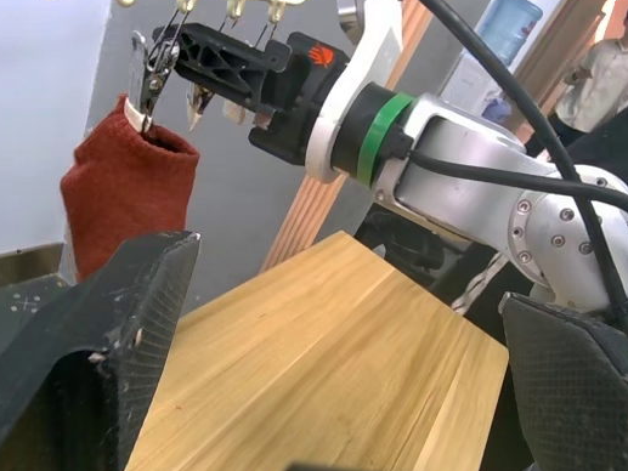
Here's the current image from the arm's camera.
Is it point (322, 325) or point (546, 409) that's closer to the camera?
Point (546, 409) sits closer.

Can you tell how far point (367, 71) is from the camera?
About 0.220 m.

Along the optical axis, what's the offset from point (533, 437) to point (476, 166)?
Close to 0.113 m.

Judge whether point (598, 397) lies more than 0.03 m away from the camera.
yes

Find the distance between point (168, 308) and the camera.
Roughly 0.081 m from the viewpoint.

